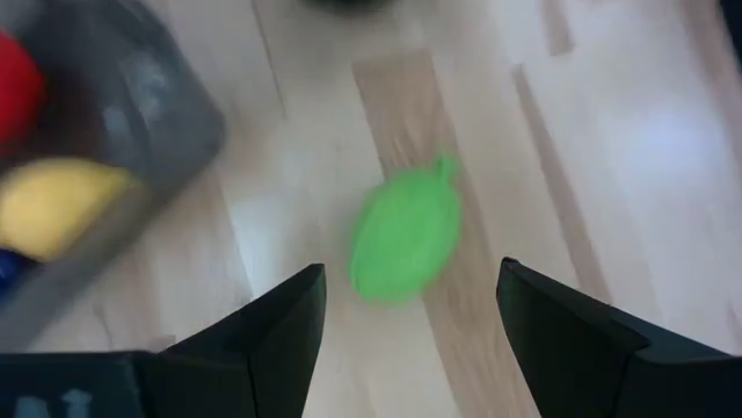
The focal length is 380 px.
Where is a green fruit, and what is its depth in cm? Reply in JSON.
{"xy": [405, 230], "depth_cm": 16.1}
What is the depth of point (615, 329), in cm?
6.4
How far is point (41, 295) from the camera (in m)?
0.164
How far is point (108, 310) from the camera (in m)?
0.194
